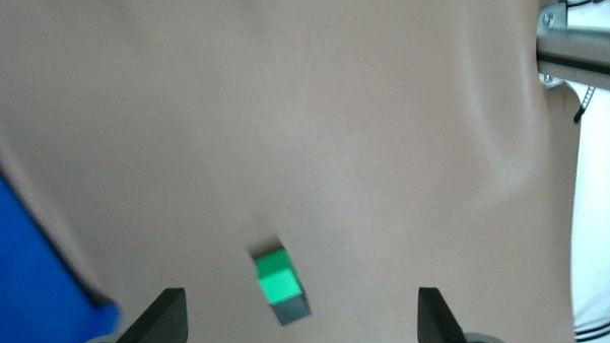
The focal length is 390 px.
The left/right gap between the gripper fingers and the green cube at (278, 281) measures 3.9 cm left.
Projected onto the approach axis, the distance from the fingertips to the green cube at (278, 281) comes to 22.4 cm.
